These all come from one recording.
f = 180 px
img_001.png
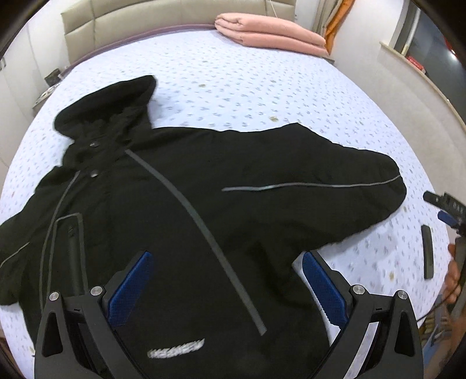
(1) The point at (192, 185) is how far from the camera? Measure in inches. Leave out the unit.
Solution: 10.4
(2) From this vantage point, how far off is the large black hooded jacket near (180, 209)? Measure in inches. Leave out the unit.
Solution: 9.7
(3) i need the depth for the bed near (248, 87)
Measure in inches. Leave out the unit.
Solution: 18.4
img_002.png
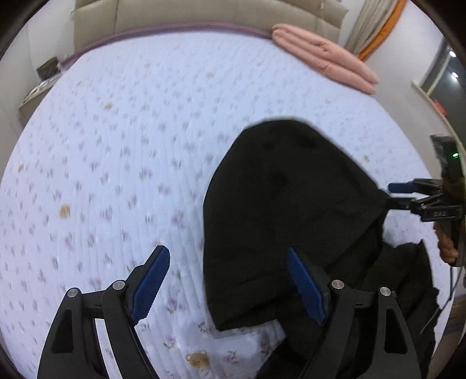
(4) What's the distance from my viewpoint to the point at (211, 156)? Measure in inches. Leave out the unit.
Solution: 9.4
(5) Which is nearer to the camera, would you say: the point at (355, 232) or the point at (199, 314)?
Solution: point at (355, 232)
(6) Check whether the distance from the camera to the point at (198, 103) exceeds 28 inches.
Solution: nope
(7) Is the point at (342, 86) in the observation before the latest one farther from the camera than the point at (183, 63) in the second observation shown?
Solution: yep
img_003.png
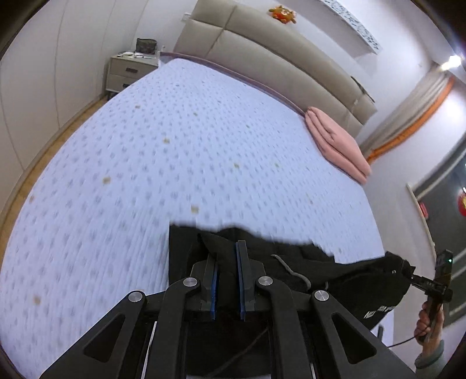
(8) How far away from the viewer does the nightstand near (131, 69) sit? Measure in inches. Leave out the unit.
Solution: 39.4
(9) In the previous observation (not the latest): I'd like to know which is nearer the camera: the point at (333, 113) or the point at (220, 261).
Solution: point at (220, 261)
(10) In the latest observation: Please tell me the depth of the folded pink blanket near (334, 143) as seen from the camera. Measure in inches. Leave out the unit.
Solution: 39.4
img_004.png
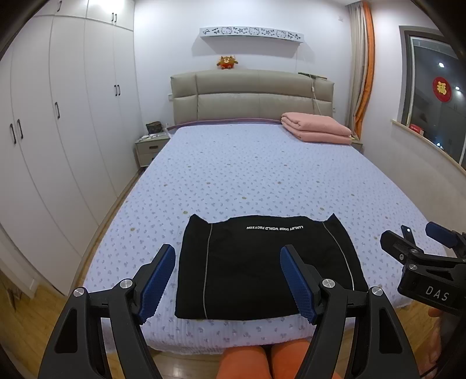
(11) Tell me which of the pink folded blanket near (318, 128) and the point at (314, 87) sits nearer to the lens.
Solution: pink folded blanket near (318, 128)
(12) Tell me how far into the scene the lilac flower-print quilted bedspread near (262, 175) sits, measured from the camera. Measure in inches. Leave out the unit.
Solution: 37.9
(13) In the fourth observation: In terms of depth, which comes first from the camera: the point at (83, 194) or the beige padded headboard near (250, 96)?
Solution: point at (83, 194)
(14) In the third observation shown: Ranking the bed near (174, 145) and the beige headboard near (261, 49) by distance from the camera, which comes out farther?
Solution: beige headboard
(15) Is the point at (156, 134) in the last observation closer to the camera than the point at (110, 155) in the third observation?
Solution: nope
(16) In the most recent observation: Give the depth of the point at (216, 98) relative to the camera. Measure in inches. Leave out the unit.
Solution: 69.0
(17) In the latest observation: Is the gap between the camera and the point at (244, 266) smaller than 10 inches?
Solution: nope
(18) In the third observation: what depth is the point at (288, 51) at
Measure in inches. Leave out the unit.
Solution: 39.8
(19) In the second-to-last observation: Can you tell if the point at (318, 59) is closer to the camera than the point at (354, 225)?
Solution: nope
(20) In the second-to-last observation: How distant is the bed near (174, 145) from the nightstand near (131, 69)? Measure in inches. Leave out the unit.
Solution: 47.0
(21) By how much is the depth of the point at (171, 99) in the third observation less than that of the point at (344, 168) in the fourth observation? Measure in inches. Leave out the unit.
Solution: 18.0
